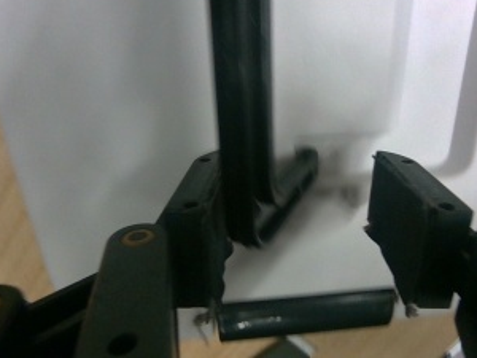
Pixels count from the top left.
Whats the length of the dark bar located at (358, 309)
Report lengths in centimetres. ~6.8cm
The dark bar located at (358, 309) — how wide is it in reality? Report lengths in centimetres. ~1.4cm
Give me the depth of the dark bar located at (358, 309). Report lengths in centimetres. ~13.1cm
